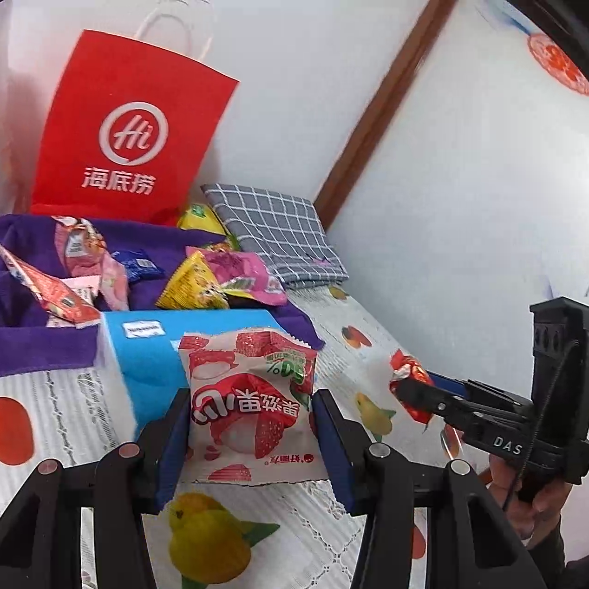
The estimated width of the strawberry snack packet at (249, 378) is 0.044 meters.
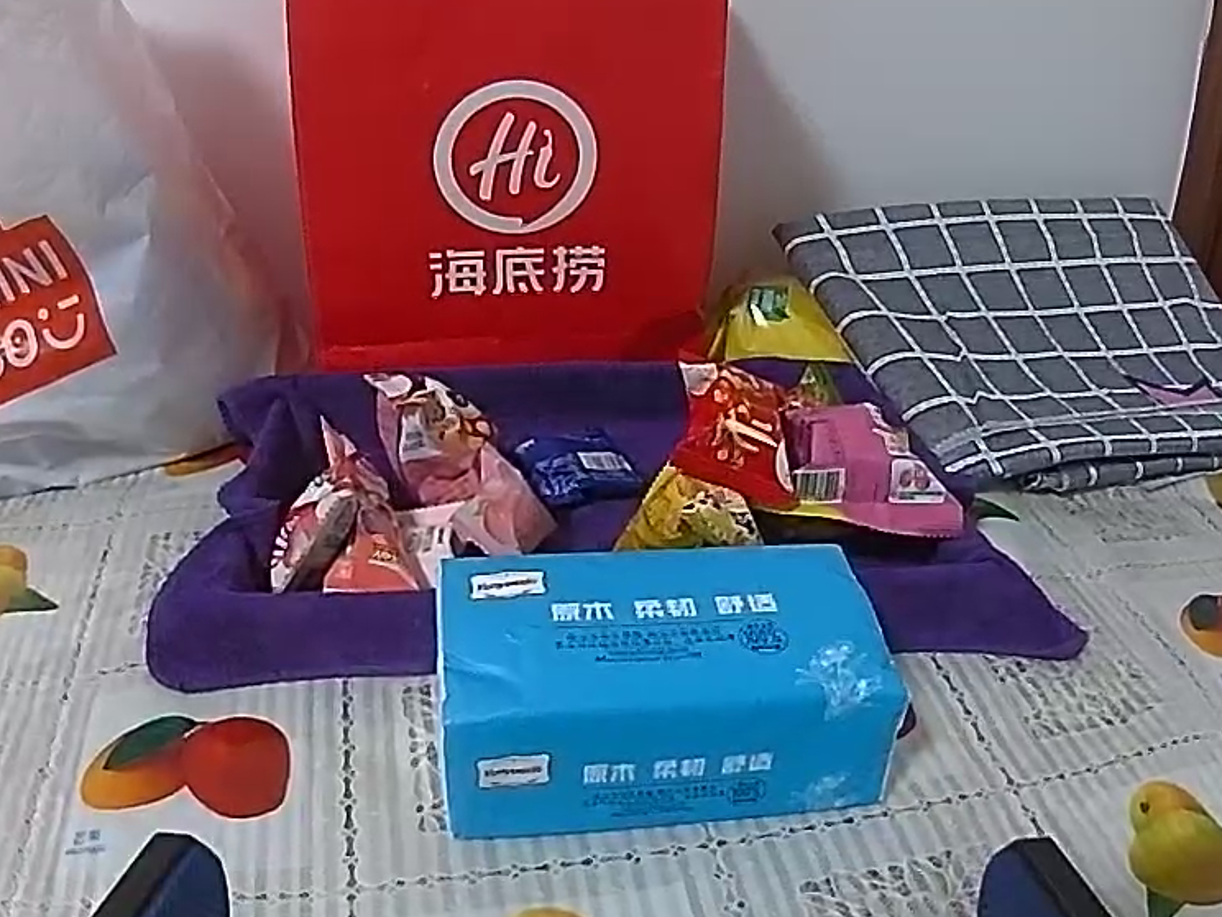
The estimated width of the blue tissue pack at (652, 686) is 0.097 meters.
